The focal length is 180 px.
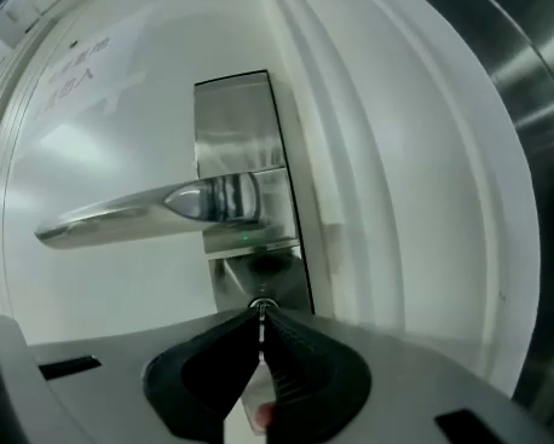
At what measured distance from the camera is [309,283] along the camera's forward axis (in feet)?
0.40

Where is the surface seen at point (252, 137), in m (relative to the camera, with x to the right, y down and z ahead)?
(-0.018, -0.063, 0.127)

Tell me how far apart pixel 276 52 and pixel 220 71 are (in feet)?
0.19

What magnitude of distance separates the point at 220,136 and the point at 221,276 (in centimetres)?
10.4

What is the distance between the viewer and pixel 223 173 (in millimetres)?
125

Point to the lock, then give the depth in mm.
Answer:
(264, 275), 119 mm

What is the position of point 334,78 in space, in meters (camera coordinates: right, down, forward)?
(0.043, -0.102, 0.108)

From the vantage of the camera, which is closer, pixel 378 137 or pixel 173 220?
pixel 173 220

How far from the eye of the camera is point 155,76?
139 millimetres

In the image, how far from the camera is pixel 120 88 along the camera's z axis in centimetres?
13.7

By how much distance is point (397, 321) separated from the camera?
97 millimetres

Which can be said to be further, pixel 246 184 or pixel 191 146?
pixel 191 146

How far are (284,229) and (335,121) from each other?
0.253 ft

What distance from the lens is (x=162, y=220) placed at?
0.212 ft

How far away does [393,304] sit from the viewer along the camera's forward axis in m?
0.10

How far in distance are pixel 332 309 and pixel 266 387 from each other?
92mm

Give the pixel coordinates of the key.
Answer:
[261,311]

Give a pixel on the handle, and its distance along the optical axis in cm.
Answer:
[154, 207], 6.1 cm

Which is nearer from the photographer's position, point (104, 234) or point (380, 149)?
point (104, 234)

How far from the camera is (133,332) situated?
0.12 meters
